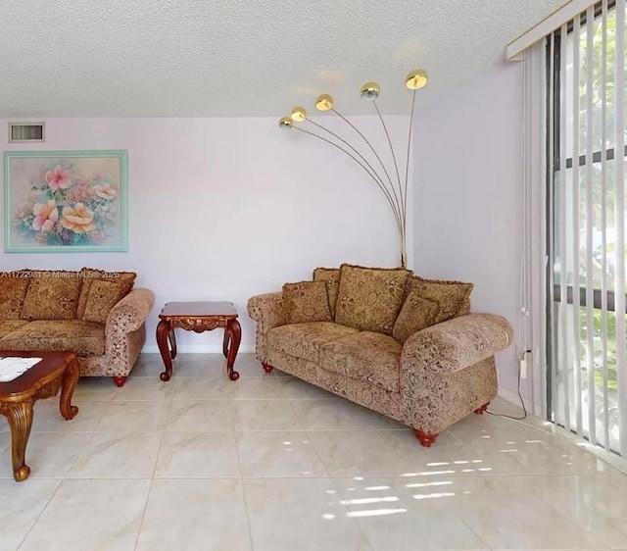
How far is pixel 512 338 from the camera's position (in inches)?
97.7

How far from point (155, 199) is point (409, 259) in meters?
2.61

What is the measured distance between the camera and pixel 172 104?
3.51 meters

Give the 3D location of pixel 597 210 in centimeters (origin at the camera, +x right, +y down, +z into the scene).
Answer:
(147, -34, 206)

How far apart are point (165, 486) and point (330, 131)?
334cm

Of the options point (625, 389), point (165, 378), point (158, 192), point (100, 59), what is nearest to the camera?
point (625, 389)

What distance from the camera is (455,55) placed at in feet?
8.66

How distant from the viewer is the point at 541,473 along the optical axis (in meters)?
1.89

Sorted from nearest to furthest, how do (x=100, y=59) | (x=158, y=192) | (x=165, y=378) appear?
(x=100, y=59) < (x=165, y=378) < (x=158, y=192)

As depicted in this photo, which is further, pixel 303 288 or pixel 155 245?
pixel 155 245

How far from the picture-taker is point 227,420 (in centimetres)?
246

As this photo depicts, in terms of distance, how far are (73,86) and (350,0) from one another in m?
2.30

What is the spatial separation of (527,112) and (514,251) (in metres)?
0.90

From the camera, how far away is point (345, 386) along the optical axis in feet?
8.36

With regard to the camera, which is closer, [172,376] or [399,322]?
[399,322]

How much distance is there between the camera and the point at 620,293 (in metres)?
1.93

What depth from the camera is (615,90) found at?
6.36ft

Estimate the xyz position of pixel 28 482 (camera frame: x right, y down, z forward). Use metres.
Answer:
(-1.28, 0.93, 1.79)

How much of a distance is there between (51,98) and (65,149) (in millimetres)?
613

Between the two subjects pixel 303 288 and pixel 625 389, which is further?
pixel 303 288

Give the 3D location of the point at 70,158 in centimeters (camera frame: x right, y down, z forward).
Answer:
(-235, -113, 383)

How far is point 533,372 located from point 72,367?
2876 mm

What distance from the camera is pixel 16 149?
3.83 meters
